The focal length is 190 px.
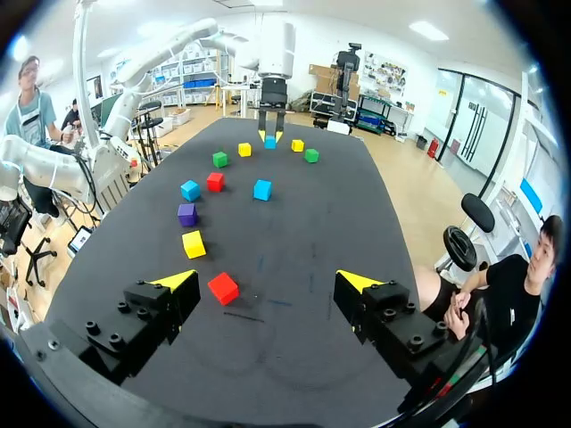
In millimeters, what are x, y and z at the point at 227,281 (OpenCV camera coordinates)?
(-61, 97, 231)

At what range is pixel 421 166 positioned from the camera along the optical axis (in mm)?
2476

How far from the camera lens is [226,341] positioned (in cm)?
19.4

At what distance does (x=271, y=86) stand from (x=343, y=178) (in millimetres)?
320

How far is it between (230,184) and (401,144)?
4.07 metres

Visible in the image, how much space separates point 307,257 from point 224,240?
0.14m

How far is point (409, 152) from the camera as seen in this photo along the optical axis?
2.87 metres

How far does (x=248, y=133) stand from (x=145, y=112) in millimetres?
1184

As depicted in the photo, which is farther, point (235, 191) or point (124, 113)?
point (124, 113)

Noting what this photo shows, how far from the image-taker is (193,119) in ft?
10.38

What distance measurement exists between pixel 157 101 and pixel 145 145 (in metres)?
0.64

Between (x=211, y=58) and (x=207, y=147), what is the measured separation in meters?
4.18

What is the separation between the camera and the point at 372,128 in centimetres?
328.1

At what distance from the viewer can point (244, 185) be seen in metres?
0.44

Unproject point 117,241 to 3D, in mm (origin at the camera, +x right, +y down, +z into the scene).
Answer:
(-317, 68, 281)

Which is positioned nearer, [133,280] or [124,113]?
[133,280]

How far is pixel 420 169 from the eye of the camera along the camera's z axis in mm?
2364

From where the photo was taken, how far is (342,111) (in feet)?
7.42

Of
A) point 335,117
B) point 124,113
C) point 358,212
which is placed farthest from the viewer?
point 335,117

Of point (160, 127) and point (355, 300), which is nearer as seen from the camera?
point (355, 300)

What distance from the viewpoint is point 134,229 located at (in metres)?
0.31

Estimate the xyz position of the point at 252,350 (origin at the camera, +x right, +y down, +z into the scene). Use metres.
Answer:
(-0.026, 0.183, 0.188)

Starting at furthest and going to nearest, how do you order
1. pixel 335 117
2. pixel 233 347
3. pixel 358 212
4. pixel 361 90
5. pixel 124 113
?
pixel 361 90 > pixel 335 117 > pixel 124 113 > pixel 358 212 > pixel 233 347
